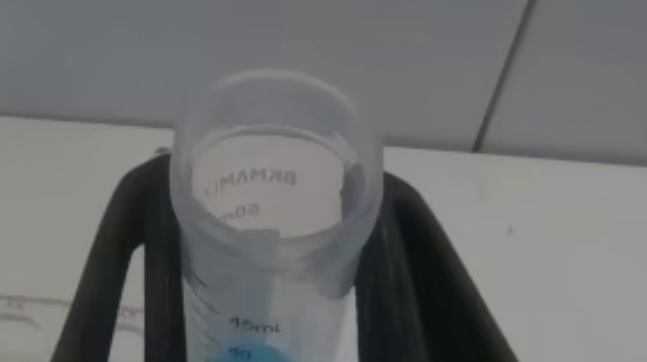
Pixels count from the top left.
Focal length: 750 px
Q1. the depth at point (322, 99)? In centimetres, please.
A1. Around 11.9 centimetres.

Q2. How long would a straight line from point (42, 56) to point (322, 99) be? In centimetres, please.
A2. Around 30.3 centimetres.

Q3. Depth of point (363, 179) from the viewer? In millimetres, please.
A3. Around 114 millimetres.

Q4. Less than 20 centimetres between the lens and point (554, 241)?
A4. No.

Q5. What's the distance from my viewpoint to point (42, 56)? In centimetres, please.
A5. Around 37.8 centimetres.

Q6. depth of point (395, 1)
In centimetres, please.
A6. Around 36.8 centimetres.

